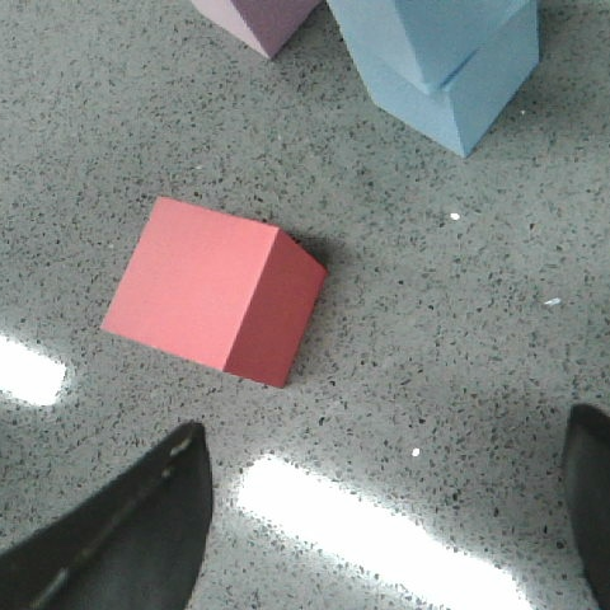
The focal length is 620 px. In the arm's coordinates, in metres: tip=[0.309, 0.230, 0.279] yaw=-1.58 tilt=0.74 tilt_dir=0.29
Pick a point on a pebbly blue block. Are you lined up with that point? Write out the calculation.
Pebbly blue block: pixel (454, 115)
Where the gripper would land if lowered vertically: (498, 489)
Gap right in the picture ≈ -0.001 m
Gap up in the picture ≈ 0.152 m
Picture right, in the arm's axes = (cos(yaw), sin(yaw)) = (cos(-1.58), sin(-1.58)) = (-0.009, -1.000)
Picture up, in the arm's axes = (-sin(yaw), cos(yaw)) = (1.000, -0.009)
Move = gap right × picture right + gap up × picture up = -0.001 × (-0.009, -1.000) + 0.152 × (1.000, -0.009) = (0.152, 0.000) m
New position = tip + move = (0.309, 0.230) + (0.152, 0.000) = (0.461, 0.230) m
Length of the move = √(0.152² + 0.000²) = 0.152 m
Lined up (within 0.02 m)? 0.152 ≥ 0.02, so no
